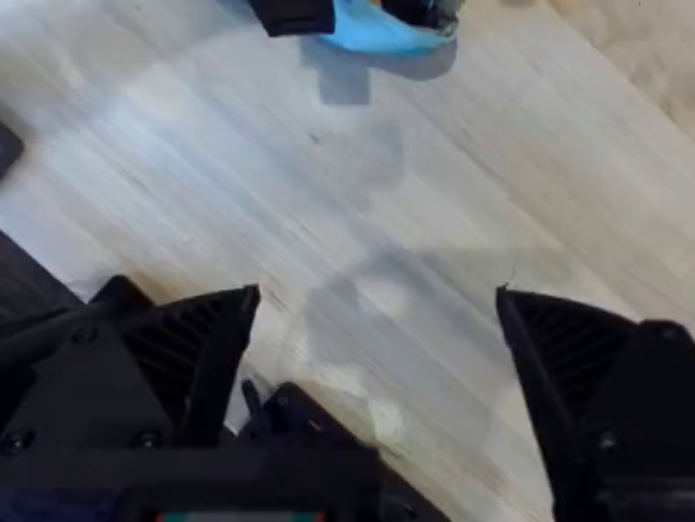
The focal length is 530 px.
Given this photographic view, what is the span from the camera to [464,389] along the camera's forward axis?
457mm

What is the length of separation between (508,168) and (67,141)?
376mm

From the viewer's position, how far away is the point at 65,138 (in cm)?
46.2

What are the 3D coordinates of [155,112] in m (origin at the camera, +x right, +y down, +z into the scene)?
(-0.162, -0.126, 0.455)

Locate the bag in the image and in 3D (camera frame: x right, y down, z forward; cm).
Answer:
[381, 29], at (2.3, -15.5, 35.2)

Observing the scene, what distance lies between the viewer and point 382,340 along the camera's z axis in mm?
458

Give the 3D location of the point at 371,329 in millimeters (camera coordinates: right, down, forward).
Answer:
(21, 59, 458)

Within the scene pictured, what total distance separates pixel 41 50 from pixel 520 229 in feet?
1.418

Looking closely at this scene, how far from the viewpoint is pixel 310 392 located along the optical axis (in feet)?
1.530

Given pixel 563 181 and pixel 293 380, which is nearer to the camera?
pixel 563 181

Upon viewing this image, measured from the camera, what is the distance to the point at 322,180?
1.478 feet

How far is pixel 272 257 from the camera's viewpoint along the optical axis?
0.459 metres

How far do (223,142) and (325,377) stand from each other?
8.63 inches

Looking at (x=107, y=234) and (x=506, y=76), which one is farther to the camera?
(x=107, y=234)

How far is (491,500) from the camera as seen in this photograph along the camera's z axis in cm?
46.4

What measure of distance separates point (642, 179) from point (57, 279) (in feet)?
1.664

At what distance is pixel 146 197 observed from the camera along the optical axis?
0.462 meters

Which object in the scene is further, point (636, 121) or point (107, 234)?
point (107, 234)
